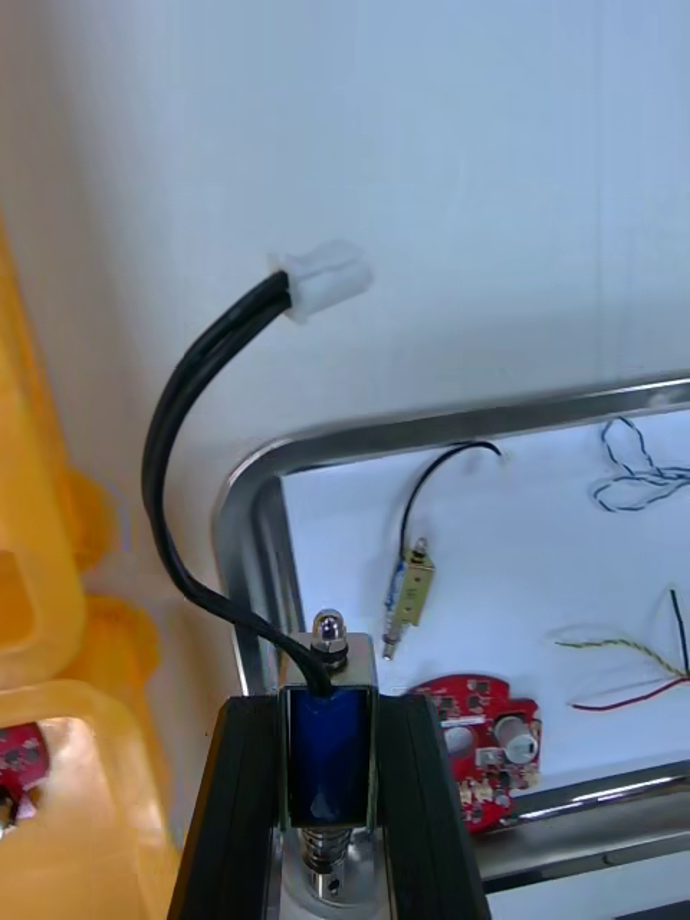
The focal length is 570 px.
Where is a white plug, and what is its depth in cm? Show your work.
Location: (324, 276)
Edge pixels: (316, 247), (332, 304)
Apparent size = sqrt((332 - 316)**2 + (304 - 247)**2) = 59 px
Physical size ~ 2.2 cm
Distance from the camera = focal length * physical size / apparent size = 570 * 2.2 / 59 = 21.3 cm
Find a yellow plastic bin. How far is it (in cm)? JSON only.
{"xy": [99, 828], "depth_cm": 27.9}
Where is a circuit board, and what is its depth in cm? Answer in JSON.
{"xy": [485, 778], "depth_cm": 28.9}
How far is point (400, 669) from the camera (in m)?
0.275
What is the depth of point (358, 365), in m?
0.234
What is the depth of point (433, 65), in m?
0.208
